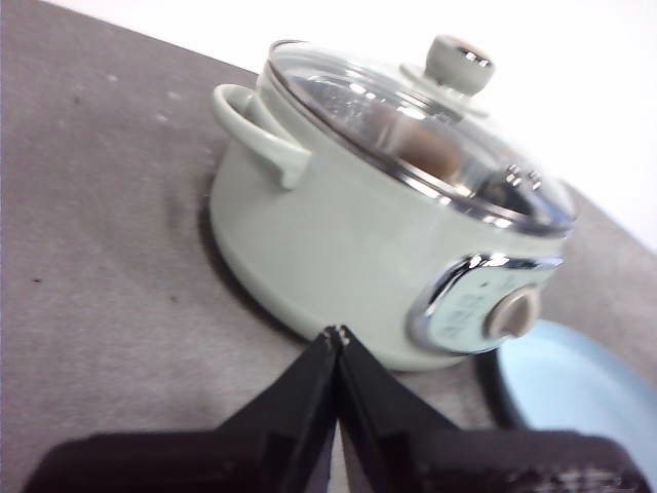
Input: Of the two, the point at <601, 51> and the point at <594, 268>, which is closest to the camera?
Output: The point at <594, 268>.
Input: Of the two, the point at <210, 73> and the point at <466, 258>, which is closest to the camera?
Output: The point at <466, 258>.
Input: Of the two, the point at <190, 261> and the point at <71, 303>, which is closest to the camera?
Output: The point at <71, 303>.
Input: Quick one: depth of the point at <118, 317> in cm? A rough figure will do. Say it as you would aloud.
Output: Twenty-six centimetres.
